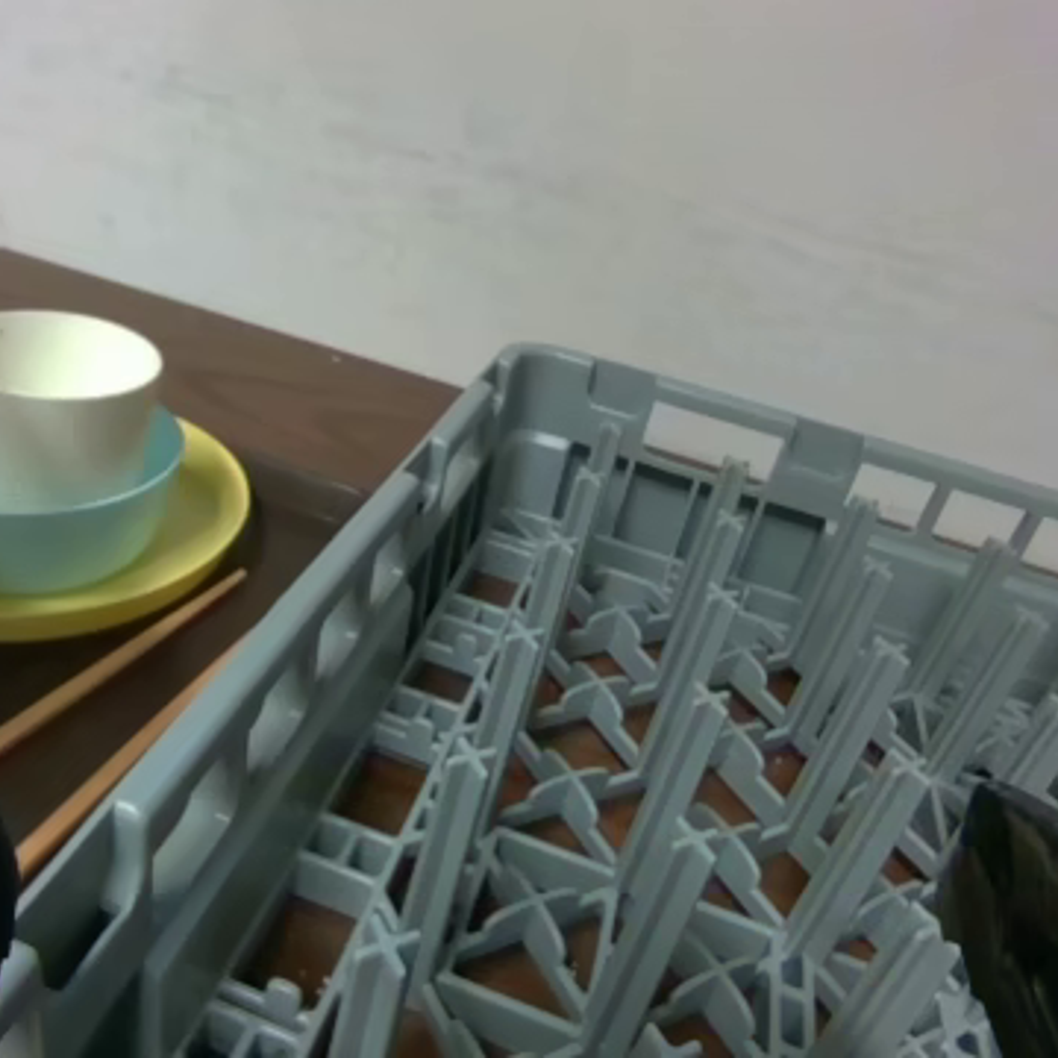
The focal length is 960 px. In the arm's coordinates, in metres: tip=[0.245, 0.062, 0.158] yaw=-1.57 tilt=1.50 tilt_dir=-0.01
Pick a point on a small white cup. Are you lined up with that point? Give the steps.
Small white cup: at (51, 371)
Where the gripper would land, going straight down: below the picture
Gap right in the picture ≈ -0.152 m
Gap up in the picture ≈ 0.285 m
Picture right, in the arm's axes = (cos(yaw), sin(yaw)) = (cos(-1.57), sin(-1.57)) = (0.001, -1.000)
Picture up, in the arm's axes = (-sin(yaw), cos(yaw)) = (1.000, 0.001)
Move = gap right × picture right + gap up × picture up = -0.152 × (0.001, -1.000) + 0.285 × (1.000, 0.001) = (0.285, 0.152) m
New position = tip + move = (0.245, 0.062) + (0.285, 0.152) = (0.530, 0.214) m
Length of the move = √(0.285² + 0.152²) = 0.323 m
Lined up (within 0.02 m)? 0.323 ≥ 0.02, so no
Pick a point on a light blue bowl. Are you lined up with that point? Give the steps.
Light blue bowl: at (45, 553)
Where the gripper would land, going straight down: below the picture
Gap right in the picture ≈ -0.137 m
Gap up in the picture ≈ 0.234 m
Picture right, in the arm's axes = (cos(yaw), sin(yaw)) = (cos(-1.57), sin(-1.57)) = (0.001, -1.000)
Picture up, in the arm's axes = (-sin(yaw), cos(yaw)) = (1.000, 0.001)
Move = gap right × picture right + gap up × picture up = -0.137 × (0.001, -1.000) + 0.234 × (1.000, 0.001) = (0.234, 0.137) m
New position = tip + move = (0.245, 0.062) + (0.234, 0.137) = (0.479, 0.199) m
Length of the move = √(0.234² + 0.137²) = 0.271 m
Lined up (within 0.02 m)? 0.271 ≥ 0.02, so no
